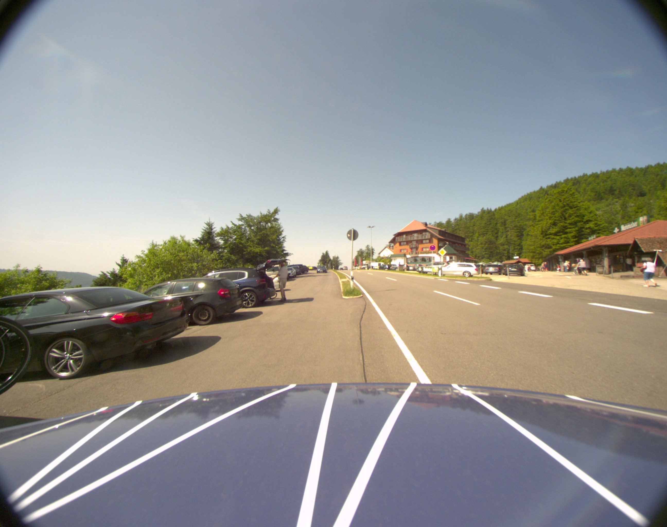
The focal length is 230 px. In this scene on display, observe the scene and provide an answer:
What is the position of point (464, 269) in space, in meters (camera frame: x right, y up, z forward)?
(13.23, -0.33, 23.81)

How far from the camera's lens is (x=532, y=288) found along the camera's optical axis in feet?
41.5

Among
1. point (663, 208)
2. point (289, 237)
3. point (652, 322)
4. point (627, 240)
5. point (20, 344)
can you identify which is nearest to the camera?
point (20, 344)

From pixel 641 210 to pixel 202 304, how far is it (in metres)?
97.2

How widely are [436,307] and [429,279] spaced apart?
1224 centimetres

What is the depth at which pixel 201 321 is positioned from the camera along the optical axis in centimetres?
664

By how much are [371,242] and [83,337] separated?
183 feet

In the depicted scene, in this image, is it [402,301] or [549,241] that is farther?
[549,241]

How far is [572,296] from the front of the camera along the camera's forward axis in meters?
9.87

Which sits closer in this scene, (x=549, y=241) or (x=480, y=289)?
(x=480, y=289)

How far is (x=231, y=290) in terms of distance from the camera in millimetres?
7473

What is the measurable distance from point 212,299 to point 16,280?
54.7 ft

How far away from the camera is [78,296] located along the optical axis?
13234 millimetres

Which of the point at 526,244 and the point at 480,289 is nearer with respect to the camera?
the point at 480,289

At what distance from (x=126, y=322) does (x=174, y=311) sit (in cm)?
98

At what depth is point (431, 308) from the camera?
27.0ft

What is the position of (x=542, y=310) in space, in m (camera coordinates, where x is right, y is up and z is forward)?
(6.32, -1.36, 7.14)

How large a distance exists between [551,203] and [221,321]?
7944 cm

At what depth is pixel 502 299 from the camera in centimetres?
946

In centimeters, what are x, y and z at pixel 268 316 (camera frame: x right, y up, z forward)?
(-235, -176, 827)

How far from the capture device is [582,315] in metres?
6.51

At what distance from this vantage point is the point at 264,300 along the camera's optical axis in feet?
31.6

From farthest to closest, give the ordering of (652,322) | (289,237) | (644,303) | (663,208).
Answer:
(663,208) → (289,237) → (644,303) → (652,322)
